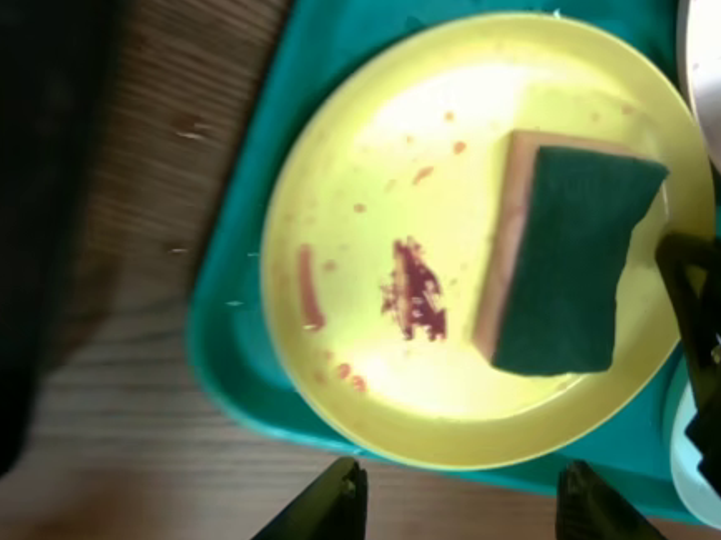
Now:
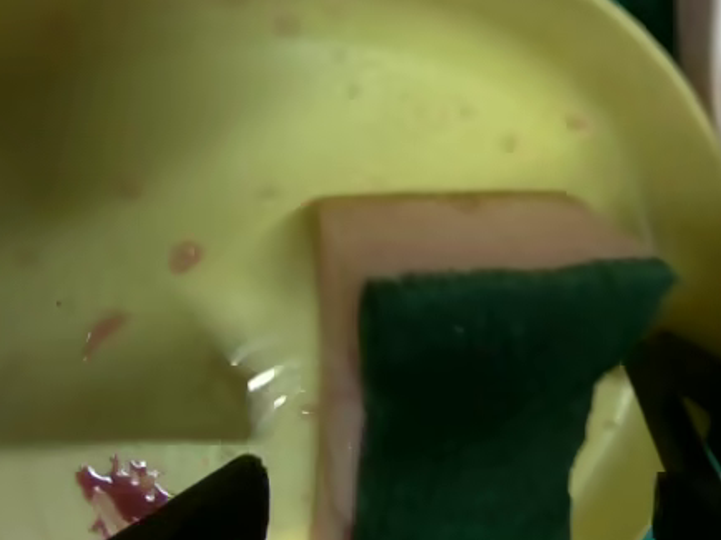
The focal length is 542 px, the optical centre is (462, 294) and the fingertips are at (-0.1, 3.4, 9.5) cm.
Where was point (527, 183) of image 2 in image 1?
[605, 138]
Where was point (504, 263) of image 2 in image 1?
[593, 150]
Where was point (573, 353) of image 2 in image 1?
[617, 194]
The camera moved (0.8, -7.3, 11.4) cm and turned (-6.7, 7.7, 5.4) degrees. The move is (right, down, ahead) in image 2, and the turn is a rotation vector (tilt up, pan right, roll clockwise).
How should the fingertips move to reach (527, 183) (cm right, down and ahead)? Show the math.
In image 1: (605, 138)
Lens distortion: small
Corrected for the turn = (605, 138) rotated by (6.7, -7.7, -5.4) degrees = (515, 62)
Parallax in y = 62 - 183 = -121 px
Pixels from centre = 62 - 294 = -232 px
Depth = (focal length * move down - pixels from centre * move ahead) / parallax = (542 * (-7.3) - (-232) * 11.4) / (-121) = (-3956.6 - (-2644.8)) / (-121) = -1311.8 / (-121) = 10.8 cm
Right of the camera = (x - centre x) * depth / focal length = (527 - 462) * 10.8 / 542 = 1.3 cm
Down from the camera = (y - centre y) * depth / focal length = (183 - 294) * 10.8 / 542 = -2.2 cm
Offset = (right, down, depth) - fingertips = (1.3, -2.2, 10.8) - (-0.1, 3.4, 9.5) = (1.4, -5.6, 1.3) cm
Between the fingers? no
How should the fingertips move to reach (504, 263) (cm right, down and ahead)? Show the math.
In image 1: (593, 150)
Lens distortion: small
Corrected for the turn = (593, 150) rotated by (6.7, -7.7, -5.4) degrees = (504, 75)
Parallax in y = 75 - 263 = -188 px
Pixels from centre = 75 - 294 = -219 px
Depth = (focal length * move down - pixels from centre * move ahead) / parallax = (542 * (-7.3) - (-219) * 11.4) / (-188) = (-3956.6 - (-2496.6)) / (-188) = -1460 / (-188) = 7.8 cm
Right of the camera = (x - centre x) * depth / focal length = (504 - 462) * 7.8 / 542 = 0.6 cm
Down from the camera = (y - centre y) * depth / focal length = (263 - 294) * 7.8 / 542 = -0.4 cm
Offset = (right, down, depth) - fingertips = (0.6, -0.4, 7.8) - (-0.1, 3.4, 9.5) = (0.7, -3.8, -1.7) cm
Between the fingers? no
